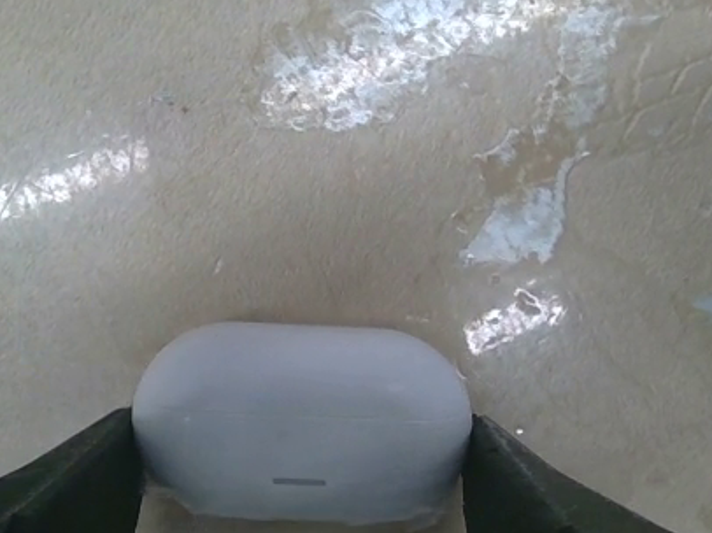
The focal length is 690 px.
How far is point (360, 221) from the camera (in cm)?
14.5
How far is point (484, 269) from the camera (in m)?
0.147
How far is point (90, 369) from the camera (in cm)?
14.9
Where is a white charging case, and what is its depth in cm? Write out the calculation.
Location: (265, 421)
Edges: (133, 416), (469, 431)
Span in pixels = √((469 − 133)² + (431 − 416)²) = 336 px
Real span ≈ 6.5 cm
Distance = focal length × real span ÷ span in pixels = 690 × 6.5 ÷ 336 = 13.3 cm
